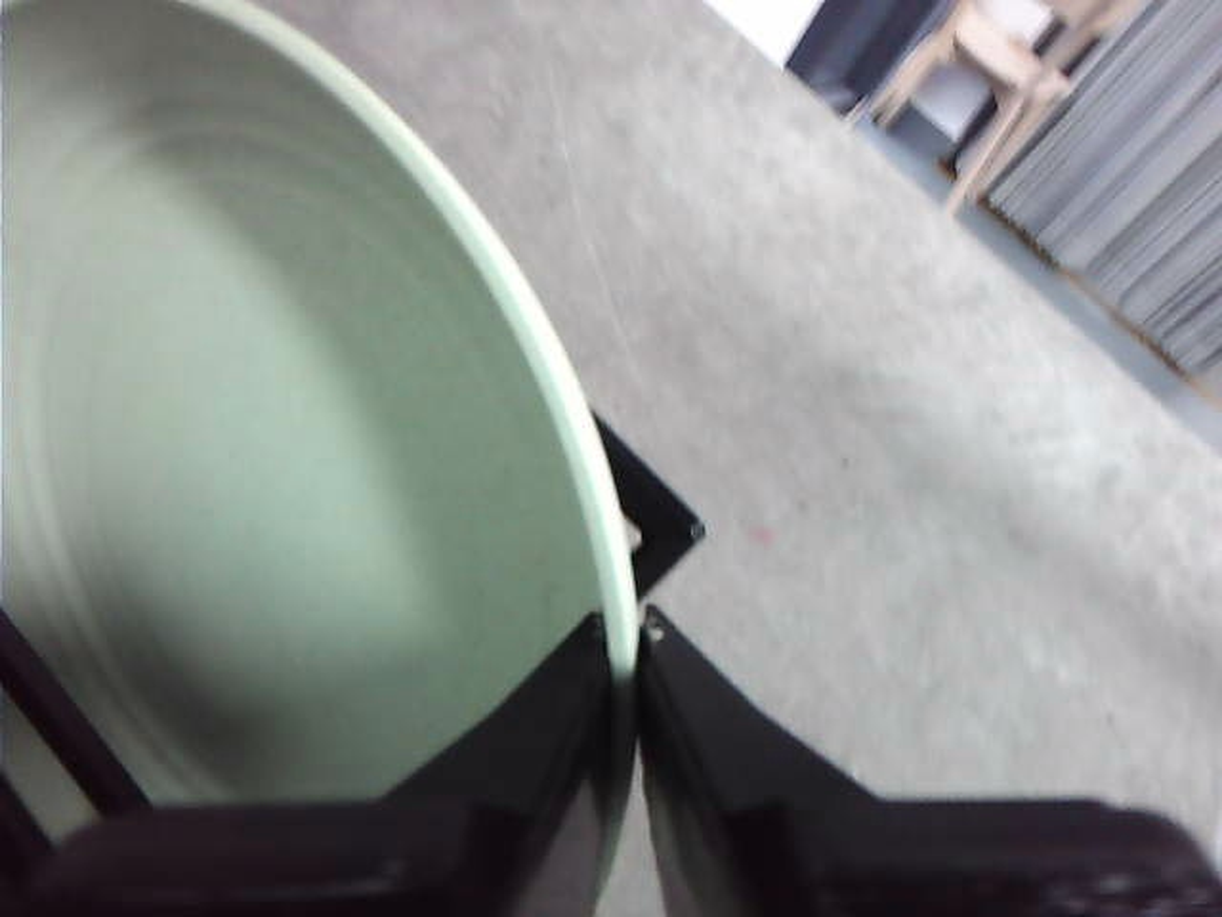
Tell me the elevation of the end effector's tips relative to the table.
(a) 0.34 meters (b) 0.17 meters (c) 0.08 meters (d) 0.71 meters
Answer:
b
